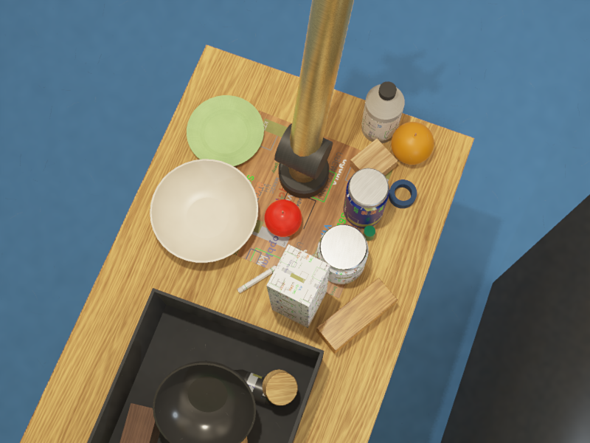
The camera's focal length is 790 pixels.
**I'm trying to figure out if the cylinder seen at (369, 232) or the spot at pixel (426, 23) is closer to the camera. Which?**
The cylinder seen at (369, 232) sits closer.

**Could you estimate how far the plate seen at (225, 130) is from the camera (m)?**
That's 1.50 metres.

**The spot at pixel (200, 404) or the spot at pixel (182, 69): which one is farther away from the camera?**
The spot at pixel (182, 69), it's more distant.

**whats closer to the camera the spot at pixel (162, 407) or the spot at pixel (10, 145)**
The spot at pixel (162, 407) is the nearer one.

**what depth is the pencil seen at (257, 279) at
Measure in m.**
About 1.41 metres from the camera.

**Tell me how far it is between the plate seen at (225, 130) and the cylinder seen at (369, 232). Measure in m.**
My estimate is 0.34 metres.

